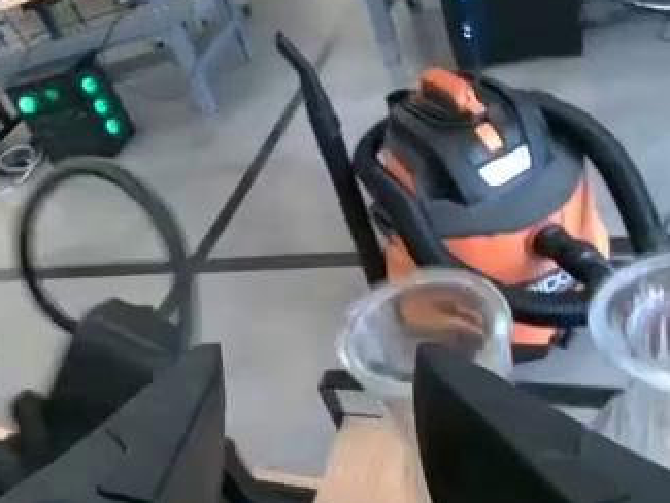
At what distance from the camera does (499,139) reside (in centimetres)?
134.7

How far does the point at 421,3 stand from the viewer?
340.5cm

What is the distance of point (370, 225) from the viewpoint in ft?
5.332

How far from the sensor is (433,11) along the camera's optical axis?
330.4 centimetres

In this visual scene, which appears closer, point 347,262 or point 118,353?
point 118,353

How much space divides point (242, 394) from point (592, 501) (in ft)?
5.698

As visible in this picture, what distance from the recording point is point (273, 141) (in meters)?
2.817

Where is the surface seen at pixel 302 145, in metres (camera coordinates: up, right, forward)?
(0.424, -0.140, 2.704)

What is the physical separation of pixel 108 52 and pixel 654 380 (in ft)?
11.297

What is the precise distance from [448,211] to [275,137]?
1625mm

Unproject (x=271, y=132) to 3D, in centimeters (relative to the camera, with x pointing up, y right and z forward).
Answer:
(50.7, -28.1, 287.3)

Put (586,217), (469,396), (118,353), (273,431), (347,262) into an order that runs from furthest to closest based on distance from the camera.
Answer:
1. (347,262)
2. (273,431)
3. (586,217)
4. (118,353)
5. (469,396)

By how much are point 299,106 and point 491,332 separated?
2898 millimetres

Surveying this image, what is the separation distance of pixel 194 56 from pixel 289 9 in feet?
3.652

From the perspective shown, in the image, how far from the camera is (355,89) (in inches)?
115.91

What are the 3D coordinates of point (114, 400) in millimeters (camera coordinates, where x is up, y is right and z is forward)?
(-50, -73, 214)

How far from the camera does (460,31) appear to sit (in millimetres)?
2656

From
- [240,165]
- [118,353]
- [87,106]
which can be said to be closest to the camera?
[118,353]

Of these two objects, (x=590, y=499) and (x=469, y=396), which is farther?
(x=469, y=396)

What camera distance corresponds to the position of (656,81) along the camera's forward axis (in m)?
2.269

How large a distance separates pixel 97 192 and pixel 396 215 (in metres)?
2.000

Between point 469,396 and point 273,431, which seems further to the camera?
point 273,431

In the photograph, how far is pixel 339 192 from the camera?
1.606 m
